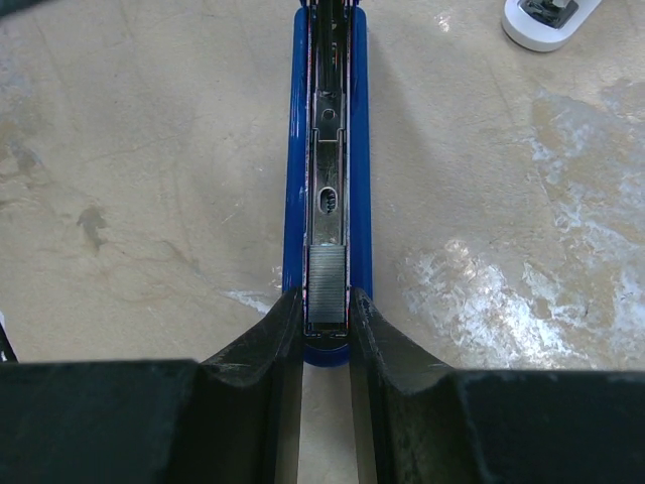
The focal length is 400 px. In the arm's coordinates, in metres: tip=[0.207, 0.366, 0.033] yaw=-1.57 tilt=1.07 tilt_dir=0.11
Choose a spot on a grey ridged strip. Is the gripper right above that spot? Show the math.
Grey ridged strip: pixel (326, 292)
Going straight down, the gripper lands at: (326, 295)
Offset right in the image ≈ 0.003 m
Offset up in the image ≈ 0.000 m
Image right, in the arm's axes = (cos(yaw), sin(yaw)) = (cos(-1.57), sin(-1.57)) = (0.001, -1.000)
Image up, in the arm's axes = (-sin(yaw), cos(yaw)) = (1.000, 0.001)
Move = offset right × image right + offset up × image up = 0.003 × (0.001, -1.000) + 0.000 × (1.000, 0.001) = (0.000, -0.003) m
New position = tip + move = (0.207, 0.366) + (0.000, -0.003) = (0.207, 0.363) m
Distance to move = √(0.000² + (-0.003)²) = 0.003 m
Lined up (within 0.02 m)? 0.003 < 0.02, so yes
